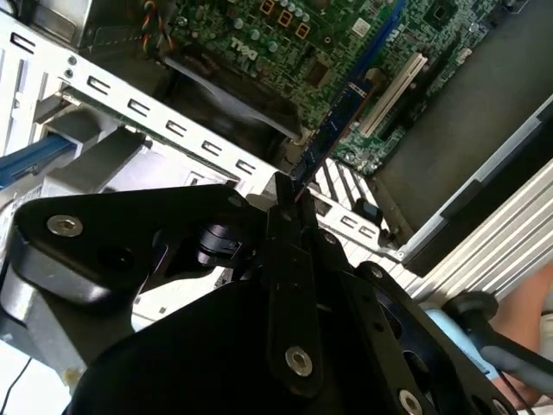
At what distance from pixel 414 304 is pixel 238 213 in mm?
61

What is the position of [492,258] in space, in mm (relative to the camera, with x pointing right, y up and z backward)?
(290, -68, -452)

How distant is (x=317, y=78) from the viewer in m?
0.33

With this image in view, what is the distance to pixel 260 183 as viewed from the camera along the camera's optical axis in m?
0.21

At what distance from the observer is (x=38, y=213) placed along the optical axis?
0.07 metres

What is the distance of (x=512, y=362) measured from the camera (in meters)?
0.43

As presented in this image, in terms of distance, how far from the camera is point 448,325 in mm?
462

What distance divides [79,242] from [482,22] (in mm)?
364

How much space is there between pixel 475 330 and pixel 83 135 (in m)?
0.54

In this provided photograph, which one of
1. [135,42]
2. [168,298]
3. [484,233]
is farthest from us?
[168,298]

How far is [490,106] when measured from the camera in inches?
10.41

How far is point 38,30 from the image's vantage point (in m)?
0.17

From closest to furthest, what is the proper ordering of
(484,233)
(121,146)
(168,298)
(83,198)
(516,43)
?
(83,198), (516,43), (121,146), (484,233), (168,298)

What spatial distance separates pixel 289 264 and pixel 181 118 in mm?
128

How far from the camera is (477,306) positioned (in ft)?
1.59

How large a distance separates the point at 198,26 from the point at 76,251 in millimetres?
293

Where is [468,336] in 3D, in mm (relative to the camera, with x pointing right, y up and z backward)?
(272, -183, -477)

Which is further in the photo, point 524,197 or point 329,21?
point 524,197

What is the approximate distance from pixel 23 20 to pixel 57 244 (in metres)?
0.16

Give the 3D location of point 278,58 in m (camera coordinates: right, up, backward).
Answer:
(0.003, 0.138, -0.316)

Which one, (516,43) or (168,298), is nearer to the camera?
(516,43)

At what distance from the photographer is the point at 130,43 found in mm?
237

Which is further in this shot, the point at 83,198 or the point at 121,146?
the point at 121,146
